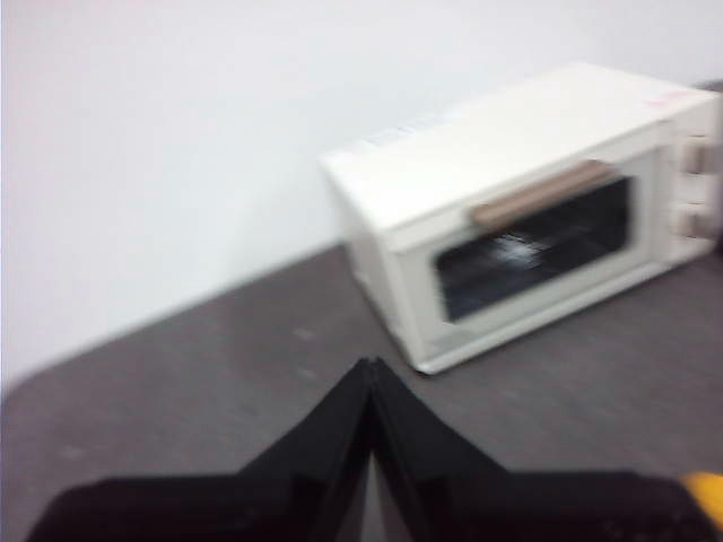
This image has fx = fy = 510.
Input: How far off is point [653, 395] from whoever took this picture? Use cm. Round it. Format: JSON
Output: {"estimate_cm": 47}
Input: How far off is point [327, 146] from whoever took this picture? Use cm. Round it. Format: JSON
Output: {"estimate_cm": 77}
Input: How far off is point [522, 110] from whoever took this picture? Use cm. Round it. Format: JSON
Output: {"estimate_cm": 55}
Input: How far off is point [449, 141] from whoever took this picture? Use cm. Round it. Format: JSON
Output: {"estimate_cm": 53}
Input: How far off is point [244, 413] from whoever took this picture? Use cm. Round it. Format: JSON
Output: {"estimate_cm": 58}
